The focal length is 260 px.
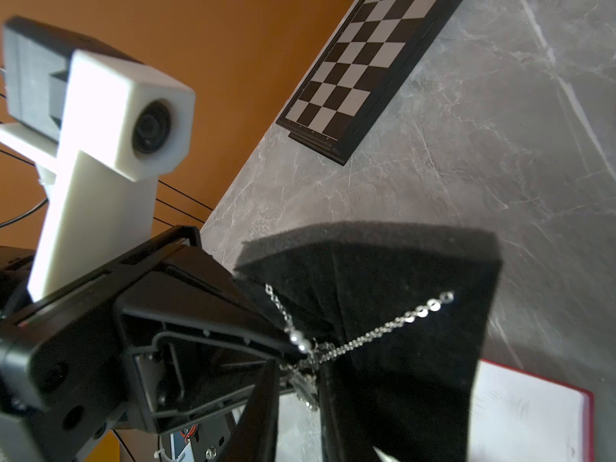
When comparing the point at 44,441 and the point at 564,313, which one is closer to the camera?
the point at 44,441

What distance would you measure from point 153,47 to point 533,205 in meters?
0.556

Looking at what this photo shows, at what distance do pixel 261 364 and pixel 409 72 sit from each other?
1.271 feet

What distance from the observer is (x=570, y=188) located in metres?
0.215

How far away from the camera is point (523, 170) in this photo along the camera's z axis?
0.237m

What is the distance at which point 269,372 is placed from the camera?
0.085 meters

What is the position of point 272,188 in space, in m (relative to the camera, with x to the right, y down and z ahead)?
(-0.063, -0.070, 0.449)

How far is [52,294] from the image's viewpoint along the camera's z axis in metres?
0.090

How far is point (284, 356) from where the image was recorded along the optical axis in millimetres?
97

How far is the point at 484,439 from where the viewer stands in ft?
0.631

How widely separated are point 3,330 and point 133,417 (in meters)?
0.057

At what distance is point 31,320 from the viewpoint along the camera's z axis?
0.250 feet

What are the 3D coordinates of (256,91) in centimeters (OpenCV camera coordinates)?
(-11.1, -27.7, 54.2)

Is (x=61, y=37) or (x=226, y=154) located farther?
(x=226, y=154)

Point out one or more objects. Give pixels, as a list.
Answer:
- silver necklace (377, 330)

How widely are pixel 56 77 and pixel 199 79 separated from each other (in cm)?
48.2

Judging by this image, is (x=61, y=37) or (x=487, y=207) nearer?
(x=61, y=37)

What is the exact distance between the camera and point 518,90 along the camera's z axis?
0.265 metres
